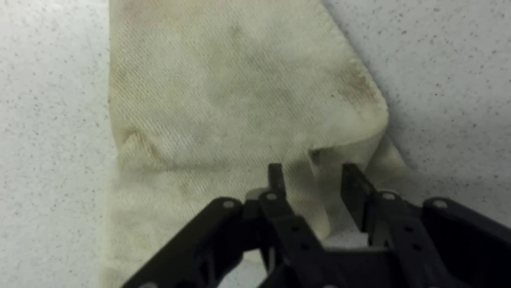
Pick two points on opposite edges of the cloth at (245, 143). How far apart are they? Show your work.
Physical size ~ 17.9 cm
Endpoints: (115, 143), (391, 143)
Apparent size = 391 - 115 = 276 px
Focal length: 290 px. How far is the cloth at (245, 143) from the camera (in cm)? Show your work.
Depth = focal length * physical size / apparent size = 290 * 17.9 / 276 = 18.8 cm
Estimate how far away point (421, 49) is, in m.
0.167
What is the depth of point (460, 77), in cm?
17.0
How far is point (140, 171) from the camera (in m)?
0.202
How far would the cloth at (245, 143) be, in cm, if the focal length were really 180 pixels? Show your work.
Depth = focal length * physical size / apparent size = 180 * 17.9 / 276 = 11.7 cm
